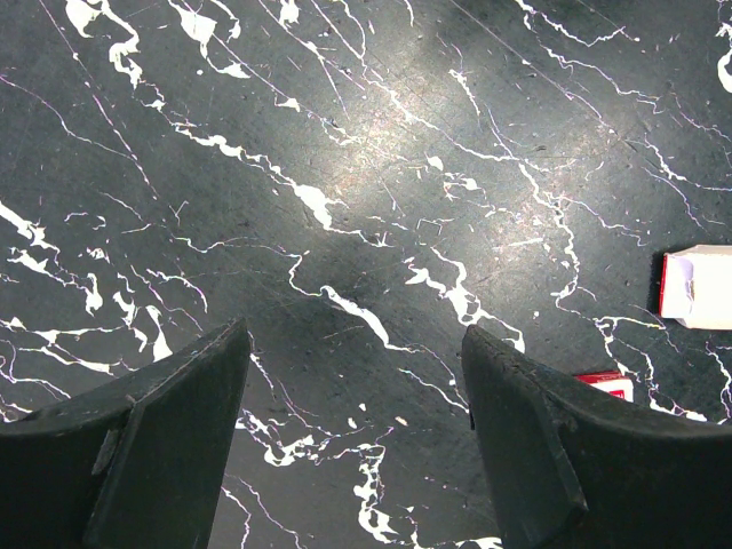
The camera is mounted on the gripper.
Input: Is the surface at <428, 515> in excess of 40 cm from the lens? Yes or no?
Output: No.
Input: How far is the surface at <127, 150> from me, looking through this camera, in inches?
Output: 9.5
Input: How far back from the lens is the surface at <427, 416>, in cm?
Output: 26.0
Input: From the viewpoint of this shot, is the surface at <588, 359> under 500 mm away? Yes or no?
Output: Yes.
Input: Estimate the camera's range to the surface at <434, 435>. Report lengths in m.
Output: 0.262
